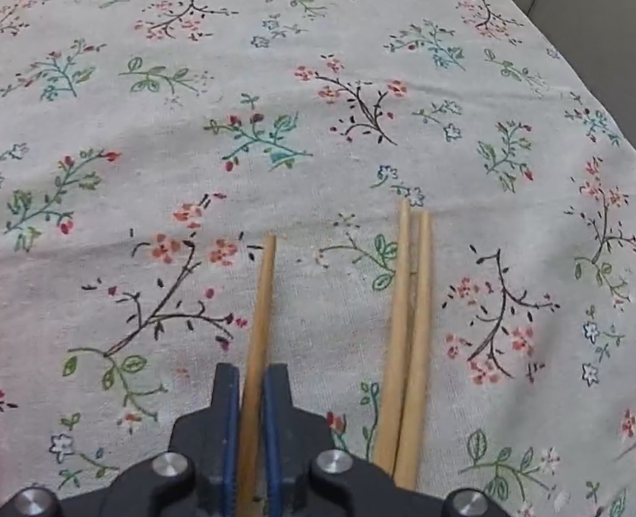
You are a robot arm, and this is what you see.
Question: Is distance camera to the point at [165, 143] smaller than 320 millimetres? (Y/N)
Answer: Y.

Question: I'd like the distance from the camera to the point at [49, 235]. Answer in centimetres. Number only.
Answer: 13.9

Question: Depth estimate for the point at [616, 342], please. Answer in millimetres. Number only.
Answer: 156

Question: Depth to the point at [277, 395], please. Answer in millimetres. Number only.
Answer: 101

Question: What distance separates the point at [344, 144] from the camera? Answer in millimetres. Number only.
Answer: 179

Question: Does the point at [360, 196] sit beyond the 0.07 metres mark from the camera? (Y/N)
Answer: Y.

